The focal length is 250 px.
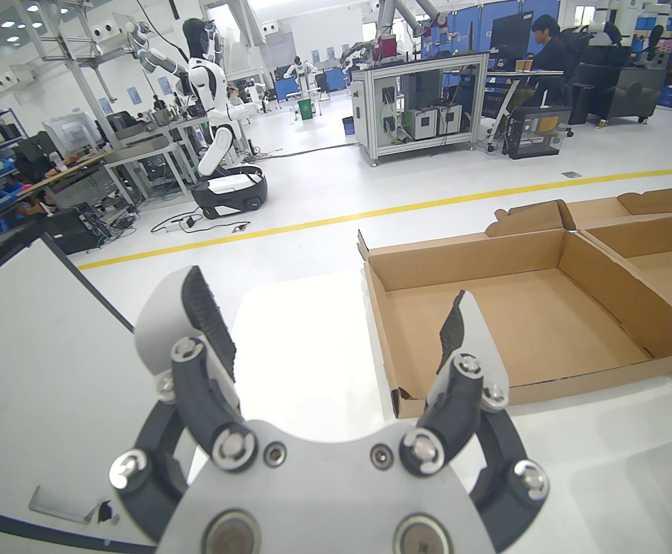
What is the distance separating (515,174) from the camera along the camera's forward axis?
2151mm

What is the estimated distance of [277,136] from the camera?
4.707m

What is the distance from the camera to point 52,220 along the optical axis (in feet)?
7.505

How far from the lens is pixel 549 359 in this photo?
0.933 ft

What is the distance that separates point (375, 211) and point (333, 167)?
130.3 cm

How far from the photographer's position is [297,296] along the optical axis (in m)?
0.457

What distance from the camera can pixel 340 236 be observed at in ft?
6.150

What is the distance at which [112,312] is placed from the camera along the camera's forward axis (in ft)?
1.618

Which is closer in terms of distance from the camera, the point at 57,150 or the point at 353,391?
the point at 353,391

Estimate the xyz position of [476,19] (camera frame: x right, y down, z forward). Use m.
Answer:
(1.620, -2.852, 2.470)

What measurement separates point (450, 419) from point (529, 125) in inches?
130.65

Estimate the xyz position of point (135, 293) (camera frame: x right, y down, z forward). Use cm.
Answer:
(-138.6, 9.3, 176.0)

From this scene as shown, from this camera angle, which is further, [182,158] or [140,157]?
[182,158]

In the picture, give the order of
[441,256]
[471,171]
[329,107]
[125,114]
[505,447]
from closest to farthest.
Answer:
[505,447] → [441,256] → [471,171] → [125,114] → [329,107]

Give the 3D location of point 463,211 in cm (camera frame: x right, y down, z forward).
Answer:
(101.2, -51.7, 184.7)

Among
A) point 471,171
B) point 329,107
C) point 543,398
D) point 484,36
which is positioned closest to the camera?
point 543,398

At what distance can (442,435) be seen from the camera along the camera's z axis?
0.062 metres

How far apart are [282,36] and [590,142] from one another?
592.4cm

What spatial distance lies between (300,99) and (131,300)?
6.082 meters

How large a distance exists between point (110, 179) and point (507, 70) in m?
4.885

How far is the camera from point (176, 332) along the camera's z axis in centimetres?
8.2

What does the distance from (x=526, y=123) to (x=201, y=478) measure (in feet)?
10.927

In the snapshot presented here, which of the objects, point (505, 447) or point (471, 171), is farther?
point (471, 171)
